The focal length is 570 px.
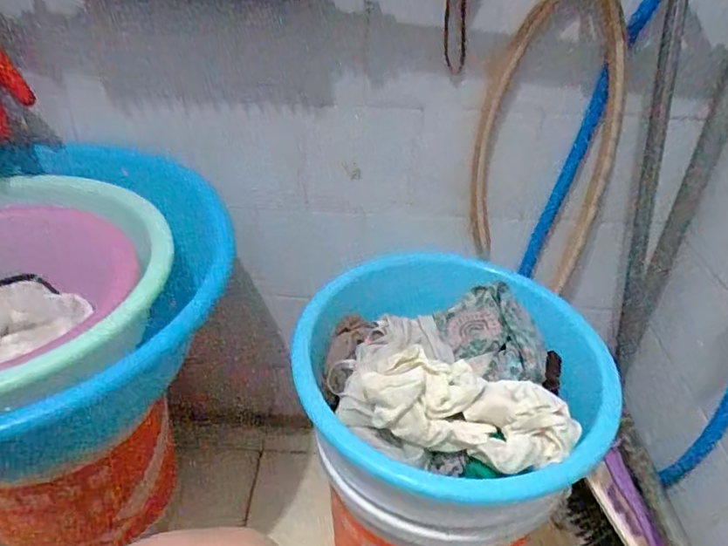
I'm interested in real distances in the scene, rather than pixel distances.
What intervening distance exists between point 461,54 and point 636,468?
0.599 metres

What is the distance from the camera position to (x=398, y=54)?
26.30 inches

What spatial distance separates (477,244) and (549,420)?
13.71 inches

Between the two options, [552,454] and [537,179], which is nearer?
[552,454]

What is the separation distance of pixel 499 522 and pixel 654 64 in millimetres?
522

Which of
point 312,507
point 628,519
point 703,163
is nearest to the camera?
point 703,163

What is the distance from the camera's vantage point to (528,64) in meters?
0.663

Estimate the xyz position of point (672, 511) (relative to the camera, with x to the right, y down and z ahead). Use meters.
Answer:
(0.400, 0.310, 0.733)

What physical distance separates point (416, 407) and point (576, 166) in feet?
1.361

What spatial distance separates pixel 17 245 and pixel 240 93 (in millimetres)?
333

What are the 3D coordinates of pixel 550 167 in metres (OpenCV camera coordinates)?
(0.250, -0.141, 0.757)

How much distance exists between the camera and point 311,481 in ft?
3.372

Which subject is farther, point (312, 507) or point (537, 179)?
point (312, 507)

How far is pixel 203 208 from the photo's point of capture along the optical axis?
0.722 m

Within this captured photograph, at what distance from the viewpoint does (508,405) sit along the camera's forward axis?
1.744ft

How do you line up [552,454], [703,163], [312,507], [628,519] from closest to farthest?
[552,454] → [703,163] → [628,519] → [312,507]

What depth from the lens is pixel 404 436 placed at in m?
0.526

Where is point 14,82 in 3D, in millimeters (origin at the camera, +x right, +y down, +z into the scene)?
(-391, -213, 632)

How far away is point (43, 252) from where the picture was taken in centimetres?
69.8

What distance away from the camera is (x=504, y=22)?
63.6 cm

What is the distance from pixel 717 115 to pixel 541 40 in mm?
223

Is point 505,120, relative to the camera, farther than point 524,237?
No

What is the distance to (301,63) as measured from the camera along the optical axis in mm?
585
